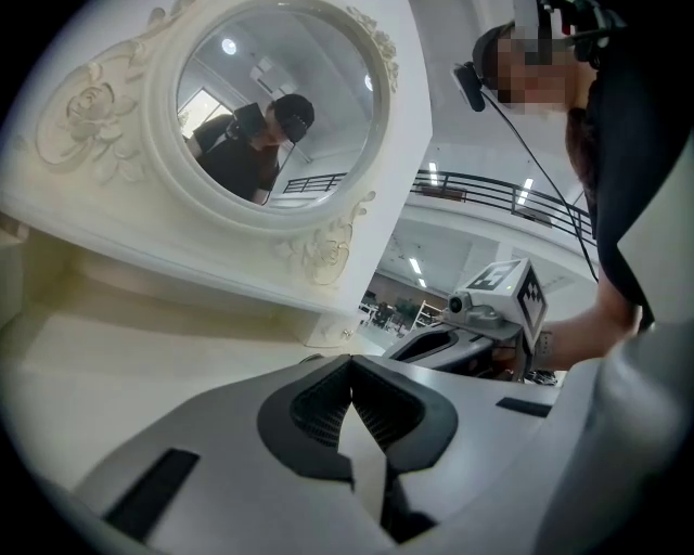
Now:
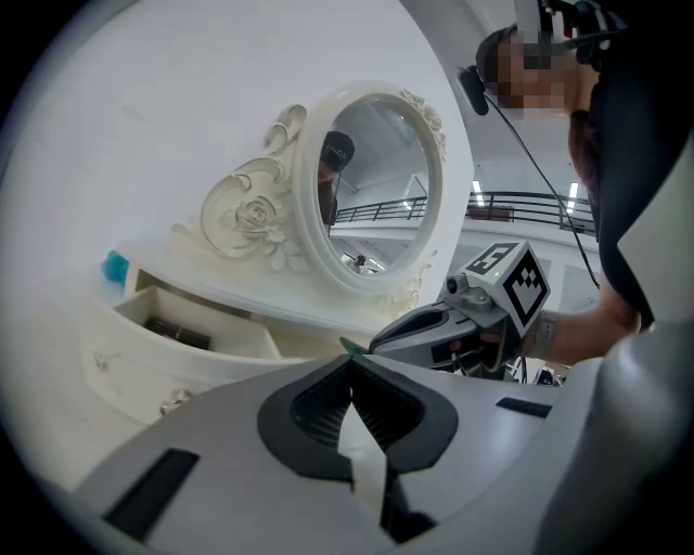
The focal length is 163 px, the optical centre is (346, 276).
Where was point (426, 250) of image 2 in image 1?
[359, 188]
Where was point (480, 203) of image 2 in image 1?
[434, 182]
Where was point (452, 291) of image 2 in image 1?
moved
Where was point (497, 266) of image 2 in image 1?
moved
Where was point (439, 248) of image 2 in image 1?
[380, 195]
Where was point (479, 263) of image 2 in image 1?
moved
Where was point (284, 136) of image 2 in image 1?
moved
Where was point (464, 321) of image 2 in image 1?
moved
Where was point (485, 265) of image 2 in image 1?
moved
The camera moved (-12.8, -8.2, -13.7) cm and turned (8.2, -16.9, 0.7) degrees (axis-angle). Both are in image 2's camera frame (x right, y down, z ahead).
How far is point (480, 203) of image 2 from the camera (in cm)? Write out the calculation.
Same point in image 1: (434, 182)
Lens distortion: too large to triangulate
Depth by eye ≈ 239.8 cm
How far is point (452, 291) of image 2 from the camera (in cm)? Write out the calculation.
Same point in image 1: it moved, so can't triangulate
Depth by eye ≈ 17.0 cm
